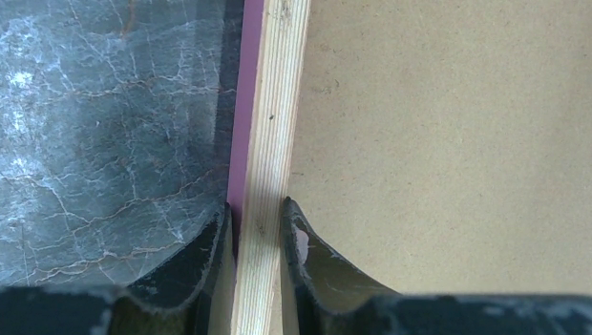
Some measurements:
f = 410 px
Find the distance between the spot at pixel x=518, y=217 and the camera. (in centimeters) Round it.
23 centimeters
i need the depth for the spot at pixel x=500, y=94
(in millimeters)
198 millimeters
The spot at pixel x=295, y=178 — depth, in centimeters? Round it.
16 centimeters
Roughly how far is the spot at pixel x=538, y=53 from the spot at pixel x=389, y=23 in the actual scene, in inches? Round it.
3 inches
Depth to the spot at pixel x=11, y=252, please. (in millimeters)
128 millimeters
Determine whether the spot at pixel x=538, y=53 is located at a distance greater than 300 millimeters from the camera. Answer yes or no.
no
